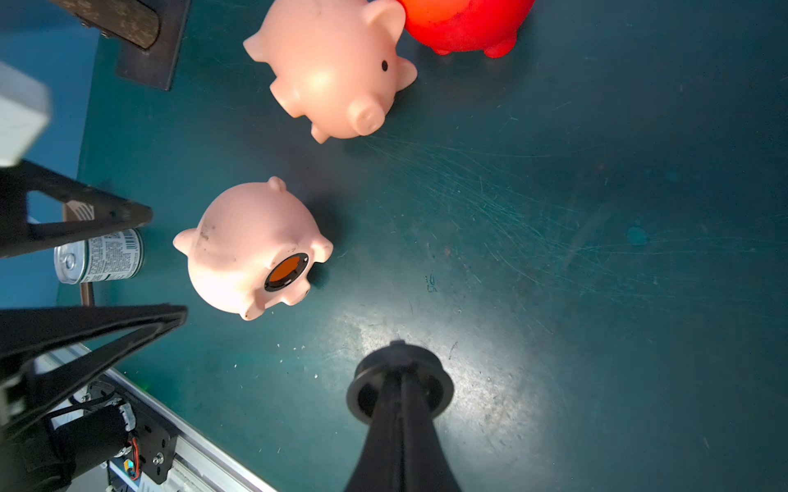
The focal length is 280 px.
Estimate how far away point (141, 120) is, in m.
0.426
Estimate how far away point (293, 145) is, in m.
0.321
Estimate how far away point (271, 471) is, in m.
0.312
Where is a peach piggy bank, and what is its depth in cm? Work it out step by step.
Pixel: (253, 248)
Endpoints: (211, 203), (297, 302)
Span in the image = √((297 - 211)² + (302 - 203)²) = 131 px
Actual span ≈ 11.4 cm
Distance = focal length × actual span / span in the image = 280 × 11.4 / 131 = 24.4 cm
